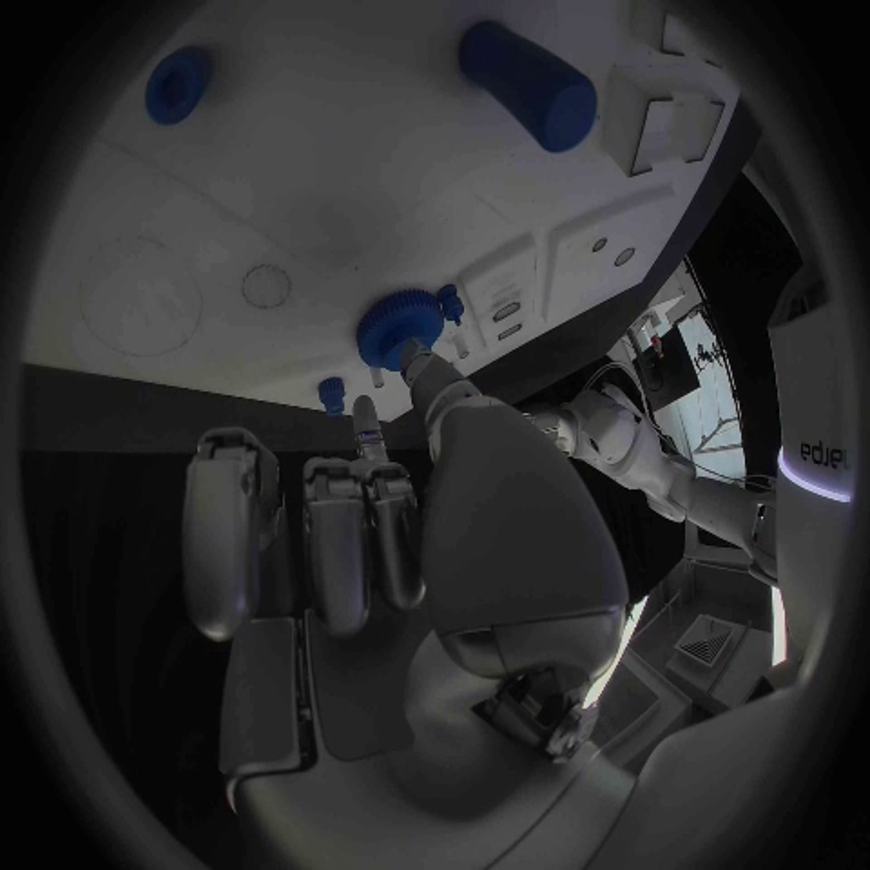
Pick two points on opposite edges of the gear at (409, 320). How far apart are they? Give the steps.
Real size ≈ 5.4 cm
Edges: (362, 356), (436, 300)
Size in pixels = sqrt((436 - 362)^2 + (356 - 300)^2) = 93 px
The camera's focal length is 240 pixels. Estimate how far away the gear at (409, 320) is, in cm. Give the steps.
Depth = focal length * real size / size in pixels = 240 * 5.4 / 93 = 13.9 cm
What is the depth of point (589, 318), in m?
0.281
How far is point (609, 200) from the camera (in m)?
0.102
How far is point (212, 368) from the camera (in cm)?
10.9
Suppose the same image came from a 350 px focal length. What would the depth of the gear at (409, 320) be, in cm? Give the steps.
Depth = focal length * real size / size in pixels = 350 * 5.4 / 93 = 20.3 cm
